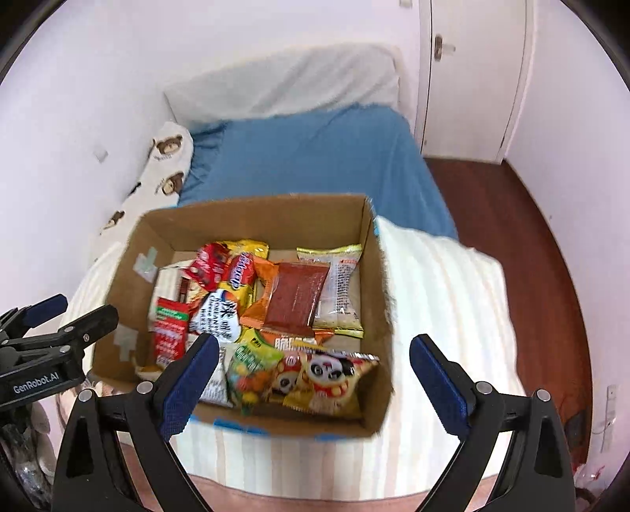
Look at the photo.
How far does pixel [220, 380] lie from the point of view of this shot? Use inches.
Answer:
9.5 inches
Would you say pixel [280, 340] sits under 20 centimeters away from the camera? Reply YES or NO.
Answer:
NO
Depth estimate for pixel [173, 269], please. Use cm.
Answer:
31.4 centimeters
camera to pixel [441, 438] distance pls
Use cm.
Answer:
22.2 centimeters
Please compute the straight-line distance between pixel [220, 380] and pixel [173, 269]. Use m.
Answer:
0.176 meters
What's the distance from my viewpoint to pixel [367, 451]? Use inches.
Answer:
8.9 inches
